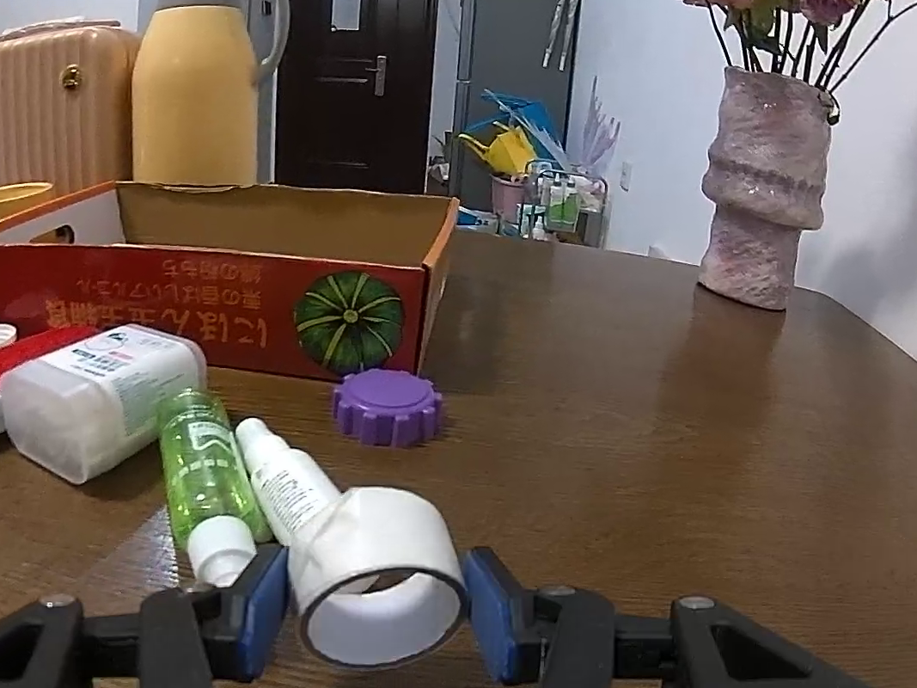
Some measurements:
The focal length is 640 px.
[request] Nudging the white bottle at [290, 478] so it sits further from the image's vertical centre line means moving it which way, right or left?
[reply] Left.
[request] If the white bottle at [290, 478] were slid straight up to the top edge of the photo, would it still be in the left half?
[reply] Yes.
